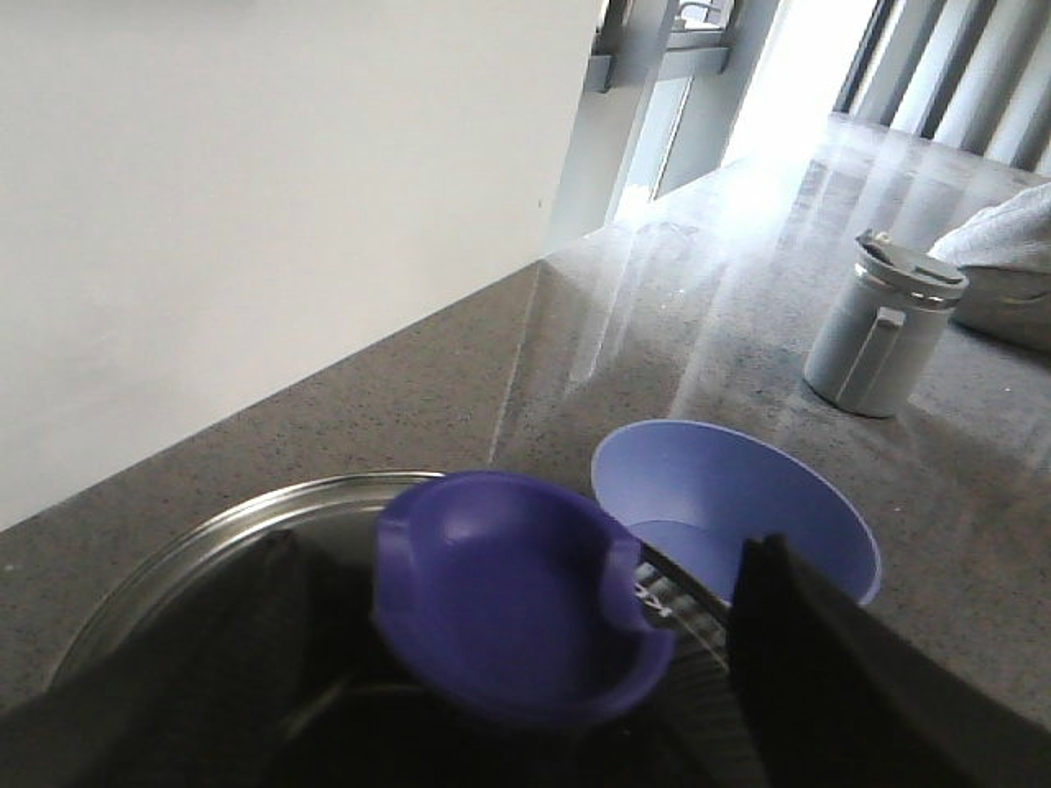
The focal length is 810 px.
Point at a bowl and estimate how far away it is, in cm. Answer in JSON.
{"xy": [504, 603], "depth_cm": 16.2}
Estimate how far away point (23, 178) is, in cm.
31.7
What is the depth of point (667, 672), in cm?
20.5
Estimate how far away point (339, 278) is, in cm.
52.8
